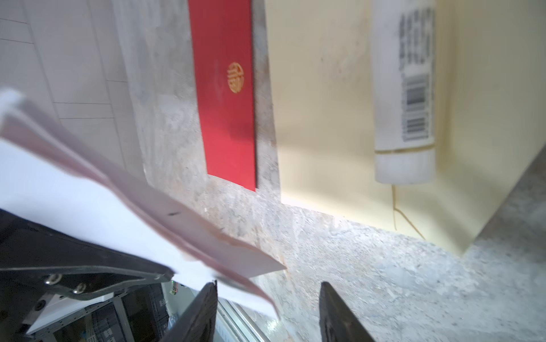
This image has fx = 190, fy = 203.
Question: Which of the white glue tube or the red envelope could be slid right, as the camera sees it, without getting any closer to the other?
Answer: the white glue tube

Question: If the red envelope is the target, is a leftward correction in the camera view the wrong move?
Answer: no

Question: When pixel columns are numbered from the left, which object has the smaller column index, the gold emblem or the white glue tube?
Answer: the gold emblem

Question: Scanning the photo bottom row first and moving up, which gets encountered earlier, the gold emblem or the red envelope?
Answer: the gold emblem

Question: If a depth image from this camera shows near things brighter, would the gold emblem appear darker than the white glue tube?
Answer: yes

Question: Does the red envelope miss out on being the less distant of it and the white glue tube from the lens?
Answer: yes

